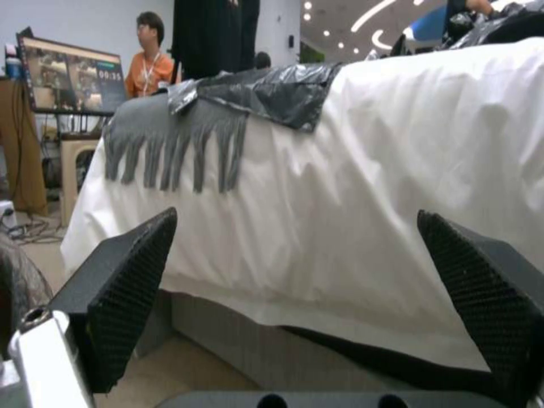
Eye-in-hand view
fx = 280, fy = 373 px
Prompt: How far is pixel (415, 265) from me, looking through this camera?
Response: approx. 33.3 cm

Prompt: How far from pixel (89, 90) is pixel (415, 265)?
Response: approx. 203.8 cm

Prompt: How far does pixel (89, 90) lie from the point of view of this shot?
Response: approx. 175.0 cm

Prompt: Ranking pixel (183, 110) and pixel (460, 173) by distance from the camera, which comes out farther?
Response: pixel (183, 110)

Prompt: Is pixel (383, 185) out past 80 cm from the camera? Return a boolean.
Response: false

Prompt: Tell me the distance from the viewpoint to pixel (328, 102).
Response: approx. 38.4 cm

Prompt: the depth at pixel (119, 130)?
Response: approx. 64.9 cm

